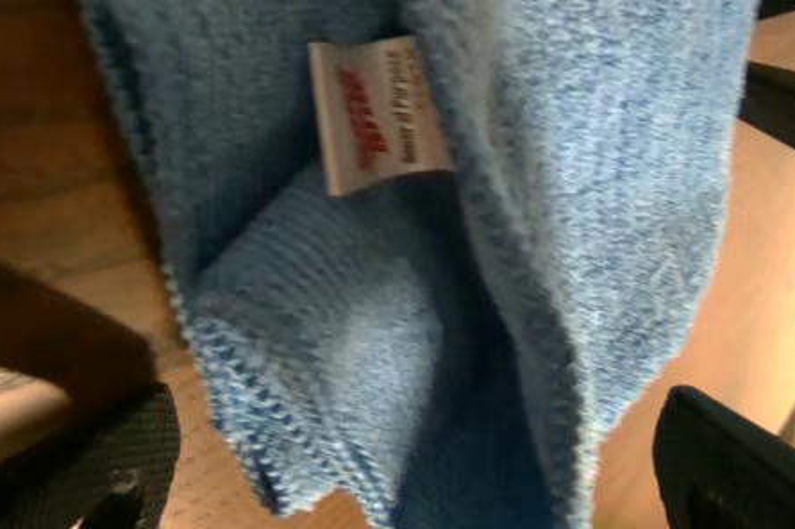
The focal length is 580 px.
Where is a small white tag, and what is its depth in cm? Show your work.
Pixel: (381, 138)
Endpoints: (358, 47), (389, 175)
Apparent size = √((389 − 358)² + (175 − 47)²) = 132 px
Real size ≈ 1.8 cm
Depth = focal length × real size / apparent size = 580 × 1.8 / 132 = 7.9 cm
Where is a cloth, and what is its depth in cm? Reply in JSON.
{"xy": [436, 320], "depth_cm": 9.6}
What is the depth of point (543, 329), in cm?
7.6
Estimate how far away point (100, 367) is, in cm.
9.2
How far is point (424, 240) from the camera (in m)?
0.092
